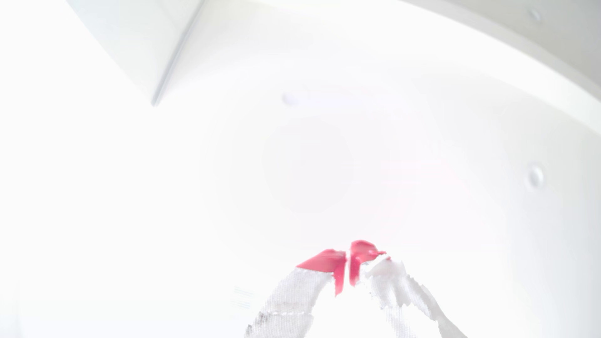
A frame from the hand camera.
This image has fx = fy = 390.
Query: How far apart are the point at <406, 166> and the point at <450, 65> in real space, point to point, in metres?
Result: 0.072 m
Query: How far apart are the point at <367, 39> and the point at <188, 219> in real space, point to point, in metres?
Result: 0.149 m
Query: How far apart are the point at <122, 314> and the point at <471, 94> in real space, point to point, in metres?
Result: 0.258 m
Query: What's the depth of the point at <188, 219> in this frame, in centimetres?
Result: 20.6 cm
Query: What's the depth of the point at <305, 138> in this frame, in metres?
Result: 0.211 m
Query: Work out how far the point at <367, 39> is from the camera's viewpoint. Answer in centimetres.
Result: 21.9 cm
